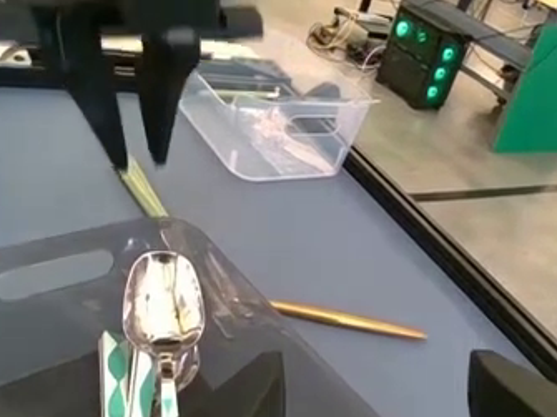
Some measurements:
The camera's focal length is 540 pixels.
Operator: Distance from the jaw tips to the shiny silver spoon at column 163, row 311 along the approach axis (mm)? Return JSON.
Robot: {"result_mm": 152}
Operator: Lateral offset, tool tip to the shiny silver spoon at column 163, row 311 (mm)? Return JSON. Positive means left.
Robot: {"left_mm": 88}
